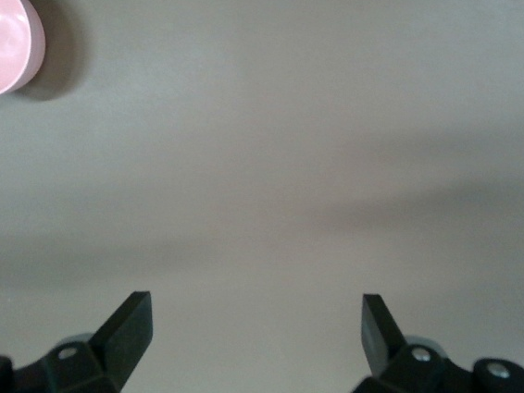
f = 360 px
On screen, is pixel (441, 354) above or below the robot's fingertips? below
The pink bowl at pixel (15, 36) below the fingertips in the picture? no
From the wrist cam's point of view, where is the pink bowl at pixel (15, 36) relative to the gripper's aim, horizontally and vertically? 29.5 cm left and 18.7 cm up
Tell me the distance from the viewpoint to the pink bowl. 40.8 cm
